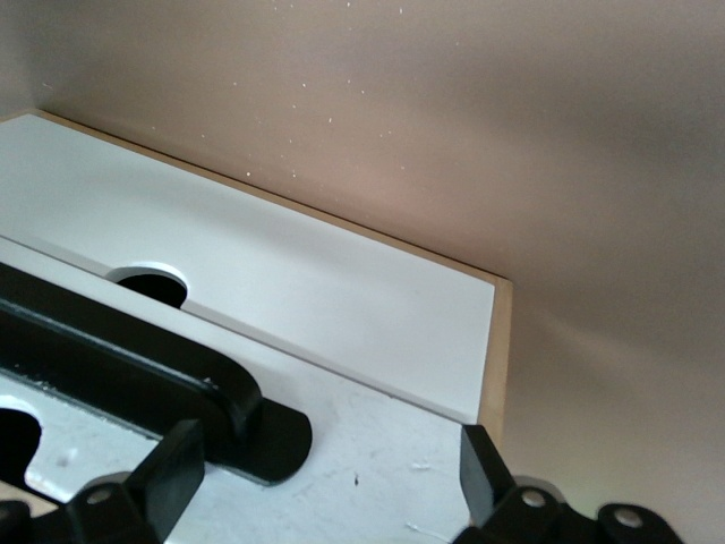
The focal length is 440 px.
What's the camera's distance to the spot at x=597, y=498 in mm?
368
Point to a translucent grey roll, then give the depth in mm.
Translucent grey roll not found.
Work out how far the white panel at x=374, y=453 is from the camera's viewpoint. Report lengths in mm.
170
